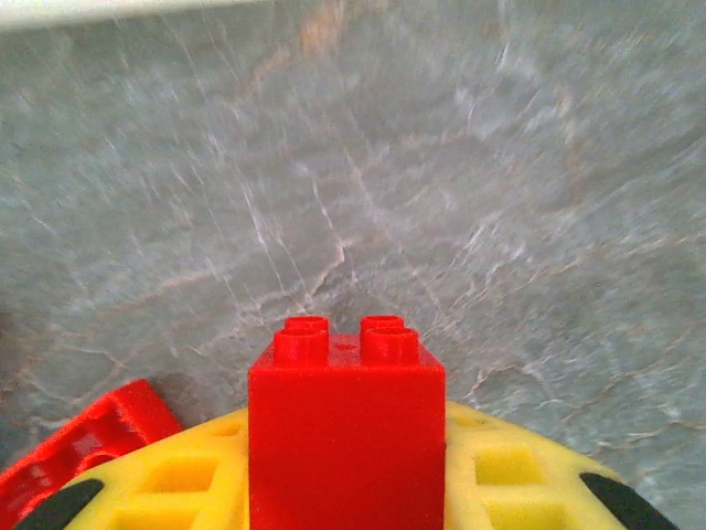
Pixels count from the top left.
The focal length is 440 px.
Input: Depth-wise, which is further back, point (684, 491) or the red lego at pixel (345, 431)? Use a full sentence.
Output: Of point (684, 491) and the red lego at pixel (345, 431), the more distant from the viewpoint is point (684, 491).
Input: How far away does point (334, 357) sit from the point where this was shot? Roughly is fine. Use a full sentence.
Output: Seen from the camera, point (334, 357) lies at a depth of 8 cm.
Input: At what distance from the camera does point (329, 446) appear? Roughly is fine. Use a full sentence.
Output: From the lens, point (329, 446) is about 7 cm away.
Input: 30 cm: is point (398, 66) farther than that from the camera?
Output: Nope
Input: Estimate how far from the lens point (346, 23) is. Roughly is fine. Use a full sentence.
Output: From where the picture was taken, point (346, 23) is about 14 cm away.
Input: Estimate how far from the lens point (669, 504) is. Roughly is fine. Use a full sentence.
Output: Measured from the camera, point (669, 504) is 14 cm away.
